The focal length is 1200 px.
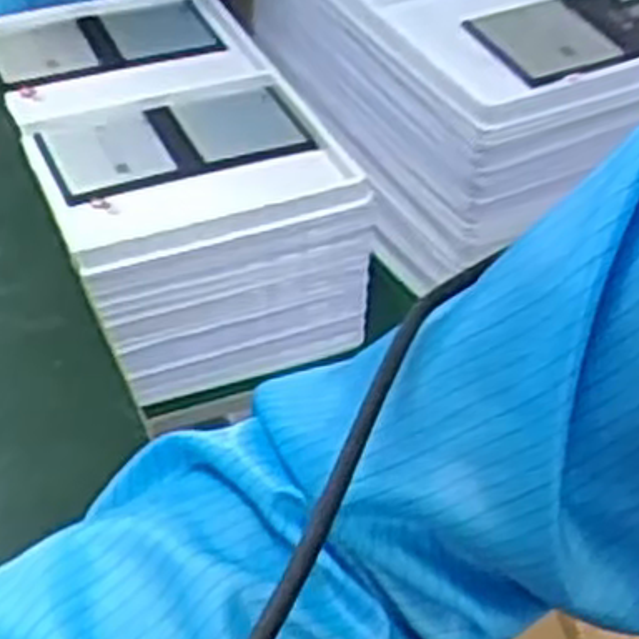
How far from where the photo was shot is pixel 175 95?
0.87m

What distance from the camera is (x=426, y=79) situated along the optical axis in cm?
81.2

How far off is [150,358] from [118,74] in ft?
0.77

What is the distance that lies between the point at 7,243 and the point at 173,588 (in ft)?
0.91

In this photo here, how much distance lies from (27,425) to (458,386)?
225 mm

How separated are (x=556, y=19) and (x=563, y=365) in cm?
61.4

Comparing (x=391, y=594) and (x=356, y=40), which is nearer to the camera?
(x=391, y=594)

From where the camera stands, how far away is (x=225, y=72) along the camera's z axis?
89.4 centimetres

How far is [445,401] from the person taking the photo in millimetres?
326

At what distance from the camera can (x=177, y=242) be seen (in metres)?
0.74

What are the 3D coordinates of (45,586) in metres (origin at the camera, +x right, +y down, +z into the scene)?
(-0.080, 0.078, 0.342)

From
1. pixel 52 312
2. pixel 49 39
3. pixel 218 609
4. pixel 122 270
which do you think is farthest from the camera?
pixel 49 39

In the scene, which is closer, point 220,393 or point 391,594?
point 391,594

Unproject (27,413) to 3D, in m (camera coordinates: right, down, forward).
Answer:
(-0.120, 0.039, 0.489)

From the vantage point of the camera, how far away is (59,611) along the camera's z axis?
33.6cm

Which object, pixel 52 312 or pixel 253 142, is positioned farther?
pixel 253 142

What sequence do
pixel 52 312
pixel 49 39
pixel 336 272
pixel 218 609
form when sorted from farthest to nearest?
pixel 49 39 → pixel 336 272 → pixel 52 312 → pixel 218 609

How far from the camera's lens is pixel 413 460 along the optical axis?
32.6 centimetres

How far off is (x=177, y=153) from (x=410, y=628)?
1.799 ft

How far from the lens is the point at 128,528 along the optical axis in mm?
354

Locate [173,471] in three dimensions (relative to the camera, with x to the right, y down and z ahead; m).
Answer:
(-0.048, 0.051, 0.396)

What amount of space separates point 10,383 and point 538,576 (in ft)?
0.83

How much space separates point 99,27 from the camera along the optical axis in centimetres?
97.7
